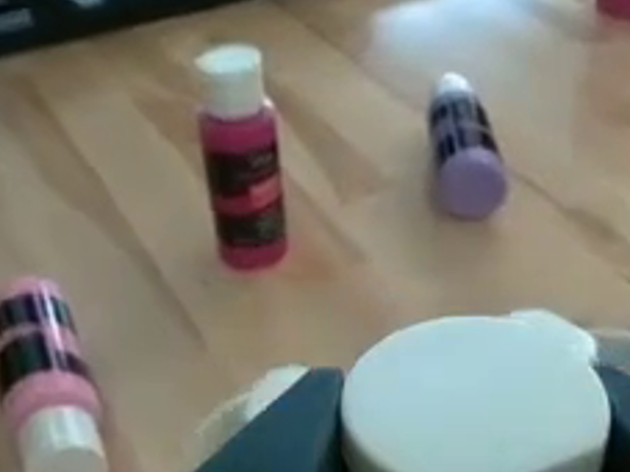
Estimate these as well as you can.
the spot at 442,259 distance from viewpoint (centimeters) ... 41.9
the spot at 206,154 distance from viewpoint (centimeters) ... 39.7
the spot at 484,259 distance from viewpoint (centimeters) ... 41.7
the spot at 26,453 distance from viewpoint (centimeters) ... 31.1
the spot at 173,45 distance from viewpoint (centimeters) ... 63.8
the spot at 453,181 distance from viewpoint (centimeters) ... 43.2
